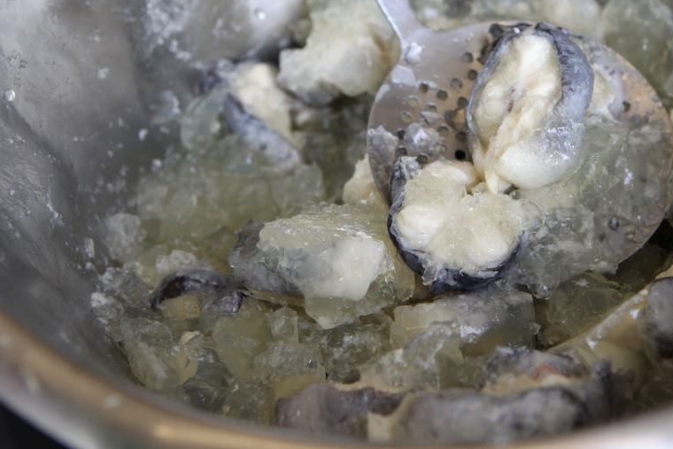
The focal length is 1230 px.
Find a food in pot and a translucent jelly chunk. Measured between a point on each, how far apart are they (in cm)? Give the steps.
Food in pot: pixel (453, 246), depth ≈ 40.9 cm
Translucent jelly chunk: pixel (222, 190), depth ≈ 48.7 cm
Difference in the image plane ≈ 9.0 cm
Depth difference = 48.7 - 40.9 = 7.8 cm
Distance = √(difference in the image plane² + depth difference²) = √(9.0² + 7.8²) = 11.9 cm
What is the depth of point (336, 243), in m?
0.414
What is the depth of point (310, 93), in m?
0.508
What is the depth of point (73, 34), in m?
0.458
